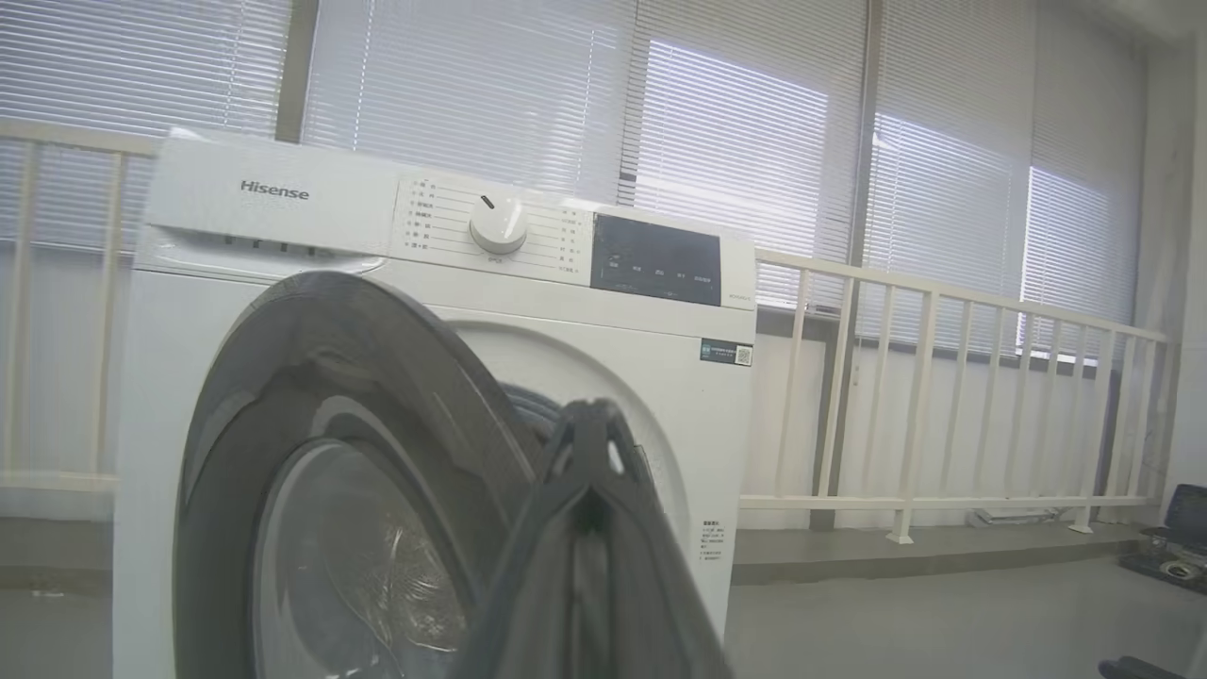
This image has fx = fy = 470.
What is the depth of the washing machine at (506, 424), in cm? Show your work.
True size ≈ 57.5 cm
Edge pixels: (120, 402), (745, 439)
Size in the image = √((745 − 120)² + (439 − 402)²) = 626 px
Distance = focal length × true size / size in the image = 470 × 57.5 / 626 = 43.2 cm
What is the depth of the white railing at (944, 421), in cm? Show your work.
True size ≈ 81.1 cm
Edge pixels: (928, 508), (969, 290)
Size in the image = √((969 − 928)² + (508 − 290)²) = 222 px
Distance = focal length × true size / size in the image = 470 × 81.1 / 222 = 171.7 cm
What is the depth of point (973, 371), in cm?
172.4
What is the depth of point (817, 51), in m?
1.618
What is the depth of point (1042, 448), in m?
1.846
